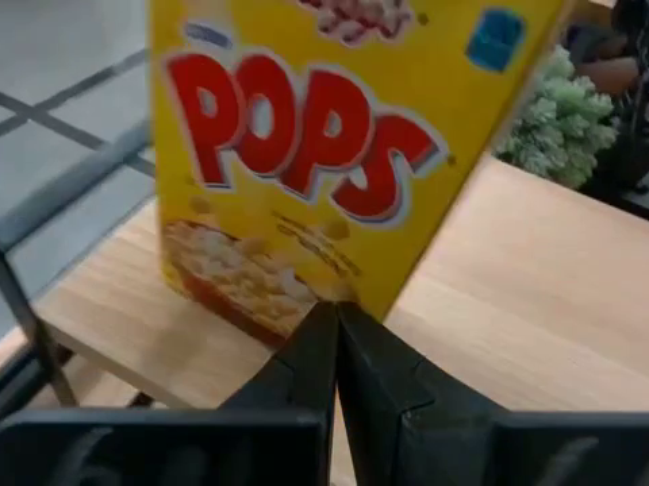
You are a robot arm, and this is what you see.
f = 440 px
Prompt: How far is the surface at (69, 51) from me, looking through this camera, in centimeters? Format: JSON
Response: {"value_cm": 201.9}

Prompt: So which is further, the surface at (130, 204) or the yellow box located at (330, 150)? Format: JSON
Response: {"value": "surface at (130, 204)"}

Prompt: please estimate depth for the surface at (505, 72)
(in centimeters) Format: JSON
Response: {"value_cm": 7.1}

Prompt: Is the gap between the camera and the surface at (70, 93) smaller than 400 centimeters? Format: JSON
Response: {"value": true}

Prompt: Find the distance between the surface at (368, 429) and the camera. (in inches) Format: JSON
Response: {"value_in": 2.9}

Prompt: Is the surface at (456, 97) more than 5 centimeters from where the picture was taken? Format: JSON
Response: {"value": true}

